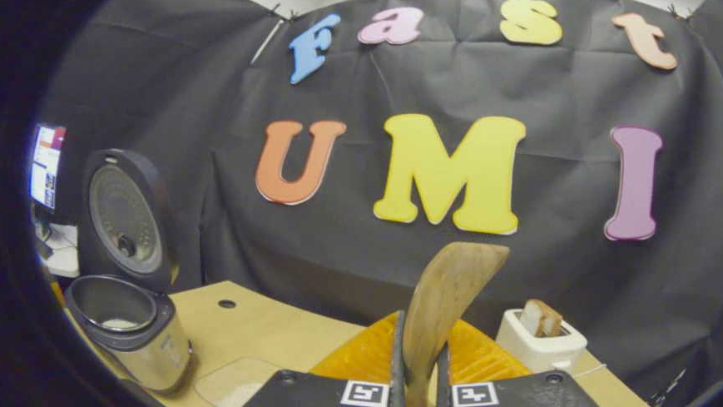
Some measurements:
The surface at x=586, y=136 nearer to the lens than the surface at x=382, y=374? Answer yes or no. no
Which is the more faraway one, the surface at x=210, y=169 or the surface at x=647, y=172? the surface at x=210, y=169
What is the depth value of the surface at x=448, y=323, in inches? 3.6 inches
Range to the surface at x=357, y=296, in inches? 27.2 inches
